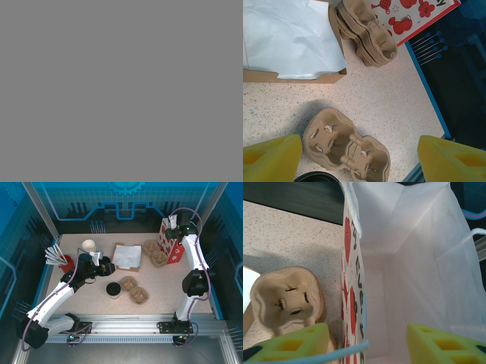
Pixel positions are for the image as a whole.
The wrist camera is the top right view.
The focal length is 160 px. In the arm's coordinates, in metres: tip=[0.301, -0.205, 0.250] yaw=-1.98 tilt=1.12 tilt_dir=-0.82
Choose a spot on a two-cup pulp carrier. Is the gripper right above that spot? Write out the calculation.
Two-cup pulp carrier: pixel (345, 148)
Spot straight below the gripper: (270, 159)
Error right in the image ~ 0.124 m
Error up in the image ~ 0.024 m
Image right, in the arm's axes = (cos(yaw), sin(yaw)) = (cos(-1.98), sin(-1.98)) = (-0.398, -0.917)
Image up, in the arm's axes = (-sin(yaw), cos(yaw)) = (0.917, -0.398)
Move = error right * image right + error up * image up = 0.124 * (-0.398, -0.917) + 0.024 * (0.917, -0.398) = (-0.027, -0.123) m
Target = tip + move = (0.301, -0.205) + (-0.027, -0.123) = (0.274, -0.328) m
Distance to move = sqrt((-0.027)**2 + (-0.123)**2) = 0.126 m
Lined up (within 0.02 m)? 0.126 >= 0.02, so no
